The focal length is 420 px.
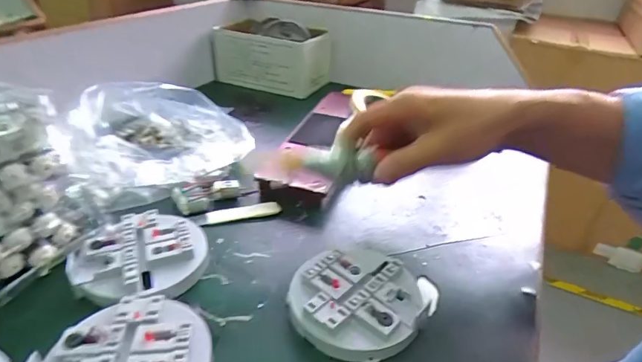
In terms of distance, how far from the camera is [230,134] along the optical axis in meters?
0.537

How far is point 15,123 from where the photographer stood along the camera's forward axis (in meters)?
0.306

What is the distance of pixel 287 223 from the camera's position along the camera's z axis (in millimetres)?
429

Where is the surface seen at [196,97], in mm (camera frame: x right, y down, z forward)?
(-162, -109, 540)

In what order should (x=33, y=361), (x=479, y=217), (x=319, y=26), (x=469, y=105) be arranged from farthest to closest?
(x=319, y=26)
(x=479, y=217)
(x=469, y=105)
(x=33, y=361)

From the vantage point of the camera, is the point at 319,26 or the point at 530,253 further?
the point at 319,26

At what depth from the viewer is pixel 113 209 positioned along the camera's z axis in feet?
1.397

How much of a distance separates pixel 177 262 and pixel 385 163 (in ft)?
0.649

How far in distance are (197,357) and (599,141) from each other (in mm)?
362

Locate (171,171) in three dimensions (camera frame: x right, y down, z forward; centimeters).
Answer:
(-16.4, -1.1, 45.5)

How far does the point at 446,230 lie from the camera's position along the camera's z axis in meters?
0.423

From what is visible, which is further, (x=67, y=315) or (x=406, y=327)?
(x=67, y=315)

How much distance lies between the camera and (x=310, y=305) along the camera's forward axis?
30.5cm

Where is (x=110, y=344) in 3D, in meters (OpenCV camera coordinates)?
(-0.137, 0.107, 0.270)

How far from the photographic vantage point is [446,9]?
1384 millimetres

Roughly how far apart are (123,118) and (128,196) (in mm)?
147

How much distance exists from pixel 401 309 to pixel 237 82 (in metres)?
0.572

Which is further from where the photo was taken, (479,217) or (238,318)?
(479,217)

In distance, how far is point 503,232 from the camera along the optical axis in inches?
16.78

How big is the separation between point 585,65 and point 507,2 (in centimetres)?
44.7

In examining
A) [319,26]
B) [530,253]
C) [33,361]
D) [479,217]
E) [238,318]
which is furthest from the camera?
[319,26]

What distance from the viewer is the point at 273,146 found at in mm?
598

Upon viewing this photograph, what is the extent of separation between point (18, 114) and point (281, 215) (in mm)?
238
